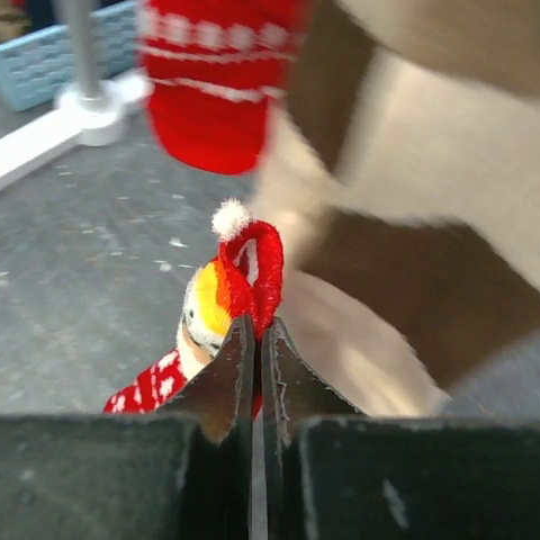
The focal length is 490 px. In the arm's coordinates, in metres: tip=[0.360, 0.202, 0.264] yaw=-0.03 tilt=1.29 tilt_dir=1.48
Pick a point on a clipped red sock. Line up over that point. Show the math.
Clipped red sock: at (219, 44)
Spot straight below the gripper: (193, 417)
Offset right in the image ≈ -0.014 m, ignoring height (the point only appears right of the landing spot because of the viewpoint)
Offset up in the image ≈ 0.144 m
Image right, in the arm's axes = (cos(yaw), sin(yaw)) = (cos(-0.03), sin(-0.03)) = (1.000, -0.030)
Image up, in the arm's axes = (-sin(yaw), cos(yaw)) = (0.030, 1.000)
Move = offset right * image right + offset up * image up = -0.014 * (1.000, -0.030) + 0.144 * (0.030, 1.000) = (-0.010, 0.144) m
New position = tip + move = (0.360, 0.202) + (-0.010, 0.144) = (0.350, 0.346) m
Length of the move = sqrt((-0.010)^2 + 0.144^2) = 0.144 m
Lined up before the move (within 0.02 m)? 0.144 >= 0.02, so no
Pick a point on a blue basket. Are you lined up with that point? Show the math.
Blue basket: at (27, 64)
Spot straight below the gripper: (193, 417)
Offset right in the image ≈ -0.156 m
Offset up in the image ≈ 0.266 m
Image right, in the arm's axes = (cos(yaw), sin(yaw)) = (cos(-0.03), sin(-0.03)) = (1.000, -0.030)
Image up, in the arm's axes = (-sin(yaw), cos(yaw)) = (0.030, 1.000)
Move = offset right * image right + offset up * image up = -0.156 * (1.000, -0.030) + 0.266 * (0.030, 1.000) = (-0.148, 0.271) m
New position = tip + move = (0.360, 0.202) + (-0.148, 0.271) = (0.212, 0.473) m
Length of the move = sqrt((-0.148)^2 + 0.271^2) = 0.309 m
Lined up (within 0.02 m)? 0.309 >= 0.02, so no
